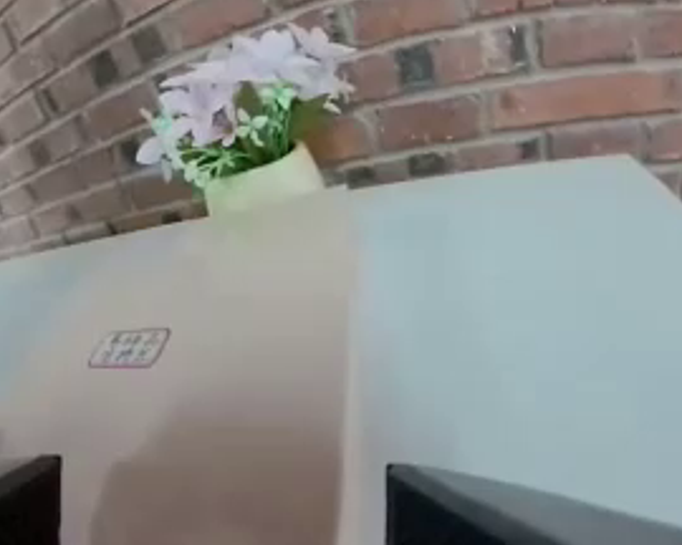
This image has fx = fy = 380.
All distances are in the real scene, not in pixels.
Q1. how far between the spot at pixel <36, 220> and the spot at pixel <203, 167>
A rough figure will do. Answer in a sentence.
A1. I get 492mm.

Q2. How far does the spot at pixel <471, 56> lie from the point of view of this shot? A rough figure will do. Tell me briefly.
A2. Close to 364mm.

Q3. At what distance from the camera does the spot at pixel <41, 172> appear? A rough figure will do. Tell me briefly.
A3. Somewhere near 471mm.

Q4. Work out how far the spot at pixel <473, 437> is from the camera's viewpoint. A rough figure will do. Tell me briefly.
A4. 186mm from the camera.

